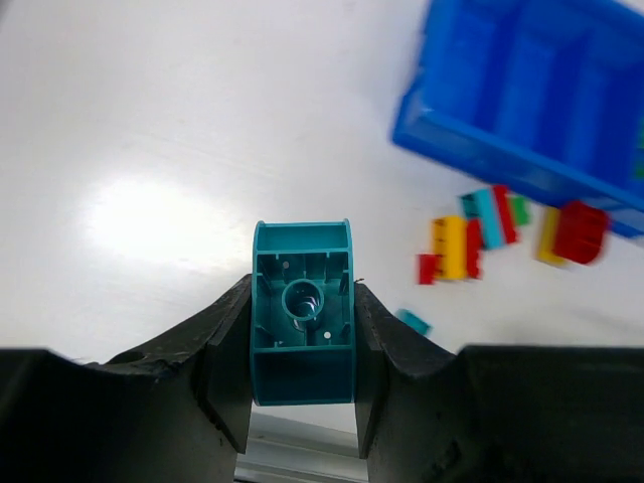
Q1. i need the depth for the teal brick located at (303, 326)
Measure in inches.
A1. ~5.1 inches

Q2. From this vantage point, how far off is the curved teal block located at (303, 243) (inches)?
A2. ~5.6 inches

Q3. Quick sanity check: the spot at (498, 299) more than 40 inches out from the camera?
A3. No

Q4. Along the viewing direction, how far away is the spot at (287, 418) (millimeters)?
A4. ~377 millimeters

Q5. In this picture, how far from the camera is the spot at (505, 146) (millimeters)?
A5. ~365 millimeters

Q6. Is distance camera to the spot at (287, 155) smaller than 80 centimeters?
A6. Yes

